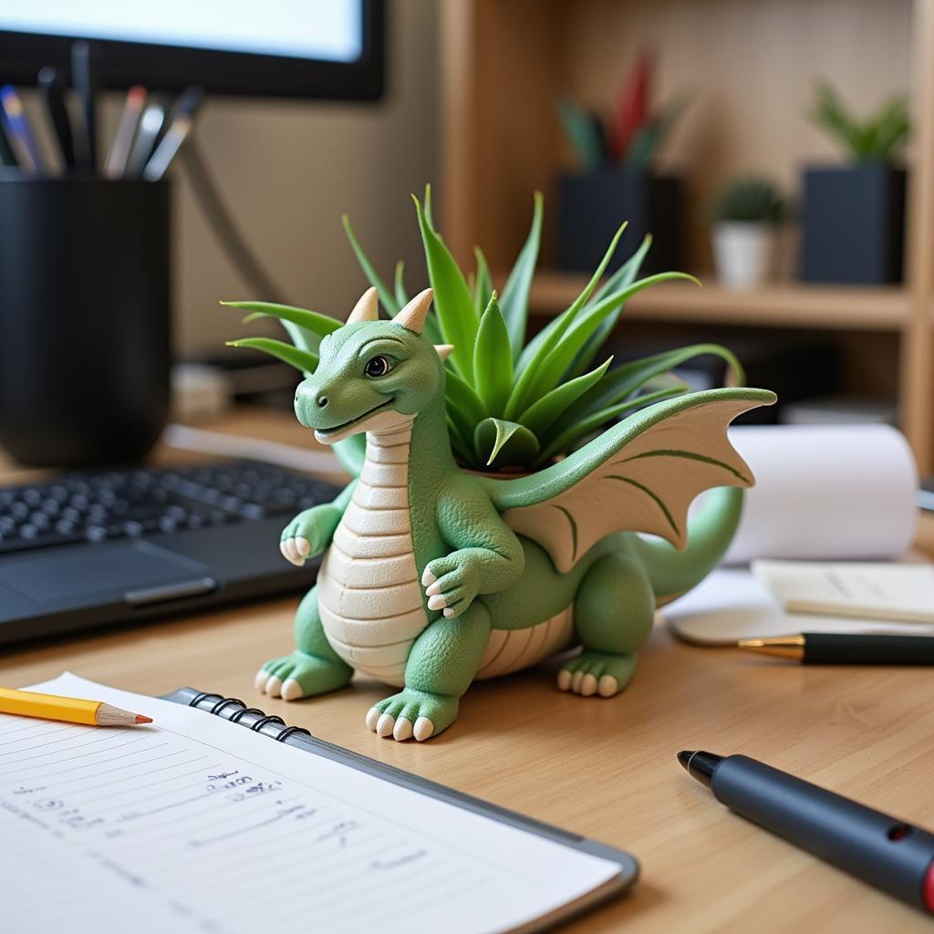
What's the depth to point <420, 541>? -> 71.9 centimeters
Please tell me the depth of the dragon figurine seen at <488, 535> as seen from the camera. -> 71.7 centimeters
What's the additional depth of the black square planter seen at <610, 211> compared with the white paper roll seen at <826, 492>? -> 47.2 centimeters
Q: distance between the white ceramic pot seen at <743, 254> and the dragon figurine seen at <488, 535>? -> 63.6 centimeters
